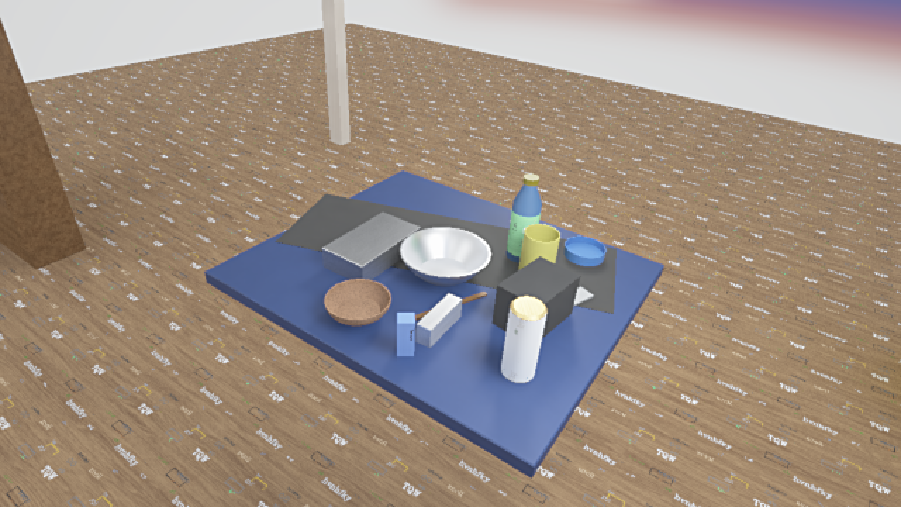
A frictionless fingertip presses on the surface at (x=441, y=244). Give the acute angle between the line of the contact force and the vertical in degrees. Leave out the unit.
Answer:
49
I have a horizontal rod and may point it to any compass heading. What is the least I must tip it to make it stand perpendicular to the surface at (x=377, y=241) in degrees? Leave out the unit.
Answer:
90
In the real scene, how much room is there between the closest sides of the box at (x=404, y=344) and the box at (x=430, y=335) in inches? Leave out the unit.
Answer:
0.3
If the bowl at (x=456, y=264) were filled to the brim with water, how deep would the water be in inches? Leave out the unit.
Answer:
1.9
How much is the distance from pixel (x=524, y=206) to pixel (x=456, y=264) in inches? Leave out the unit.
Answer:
7.0
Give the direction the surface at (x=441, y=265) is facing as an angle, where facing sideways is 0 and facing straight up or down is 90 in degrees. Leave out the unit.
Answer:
90
